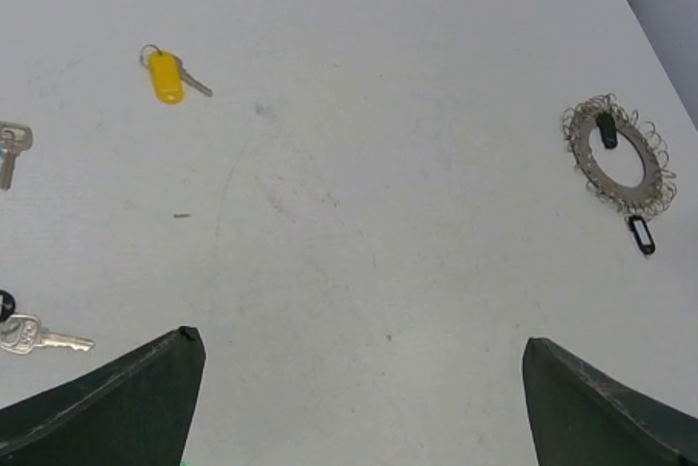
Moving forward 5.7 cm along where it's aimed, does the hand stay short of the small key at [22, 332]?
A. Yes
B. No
A

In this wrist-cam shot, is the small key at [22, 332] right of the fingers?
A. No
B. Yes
A

